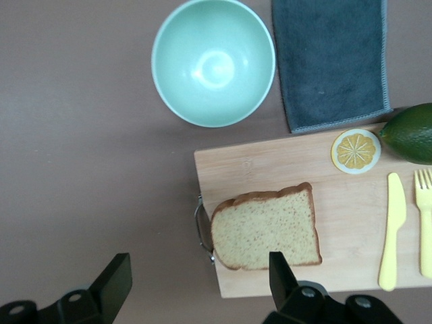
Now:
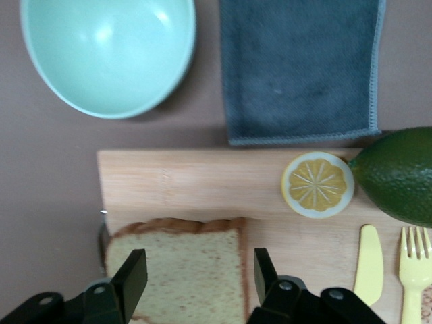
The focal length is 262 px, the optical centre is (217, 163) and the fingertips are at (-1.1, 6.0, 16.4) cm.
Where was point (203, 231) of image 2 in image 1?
[283, 195]
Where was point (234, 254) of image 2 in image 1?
[306, 207]
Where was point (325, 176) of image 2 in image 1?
[360, 144]
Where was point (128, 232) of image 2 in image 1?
[227, 206]
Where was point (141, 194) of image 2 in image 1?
[230, 178]
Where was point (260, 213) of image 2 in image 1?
[318, 177]
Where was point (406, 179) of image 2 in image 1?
[419, 136]
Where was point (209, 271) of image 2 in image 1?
[289, 223]
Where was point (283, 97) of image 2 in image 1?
[325, 96]
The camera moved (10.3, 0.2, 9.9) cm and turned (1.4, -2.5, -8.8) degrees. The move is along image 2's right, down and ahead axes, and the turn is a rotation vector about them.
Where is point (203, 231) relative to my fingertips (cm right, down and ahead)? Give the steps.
Same point in image 1: (283, 195)
Lens distortion: small
With the camera's turn undone = (283, 195) rotated by (-1.4, 2.5, 8.8) degrees = (289, 213)
Shift in x = 289 - 203 = 86 px
Pixels from centre = 289 - 217 = 72 px
Depth = (focal length * move right - pixels from centre * move ahead) / shift = (262 * 10.3 - 72 * 9.9) / 86 = (2698.6 - 712.8) / 86 = 1985.8 / 86 = 23.1 cm
Right of the camera = (x - centre x) * depth / focal length = (203 - 217) * 23.1 / 262 = -1.2 cm
Down from the camera = (y - centre y) * depth / focal length = (231 - 163) * 23.1 / 262 = 6.0 cm
From the fingertips = (right, down, depth) - fingertips = (-1.2, 6.0, 23.1) - (-1.1, 6.0, 16.4) = (-0.1, 0.0, 6.7) cm
If I closed now, would that point be between the fingertips? no
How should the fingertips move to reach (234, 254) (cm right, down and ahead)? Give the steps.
Same point in image 1: (306, 207)
Lens distortion: small
With the camera's turn undone = (306, 207) rotated by (-1.4, 2.5, 8.8) degrees = (311, 229)
Shift in x = 311 - 234 = 77 px
Pixels from centre = 311 - 217 = 94 px
Depth = (focal length * move right - pixels from centre * move ahead) / shift = (262 * 10.3 - 94 * 9.9) / 77 = (2698.6 - 930.6) / 77 = 1768 / 77 = 23.0 cm
Right of the camera = (x - centre x) * depth / focal length = (234 - 217) * 23.0 / 262 = 1.5 cm
Down from the camera = (y - centre y) * depth / focal length = (254 - 163) * 23.0 / 262 = 8.0 cm
From the fingertips = (right, down, depth) - fingertips = (1.5, 8.0, 23.0) - (-1.1, 6.0, 16.4) = (2.6, 2.0, 6.6) cm
If I closed now, would that point be between the fingertips? no
